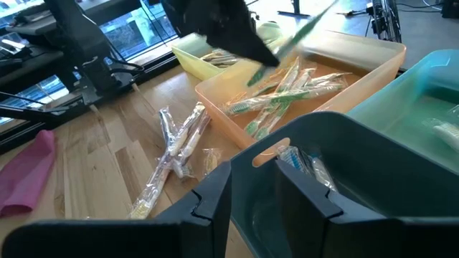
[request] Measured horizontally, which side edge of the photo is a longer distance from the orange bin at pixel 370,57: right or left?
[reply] Left.
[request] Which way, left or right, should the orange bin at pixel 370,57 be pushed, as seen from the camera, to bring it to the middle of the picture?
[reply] Left.
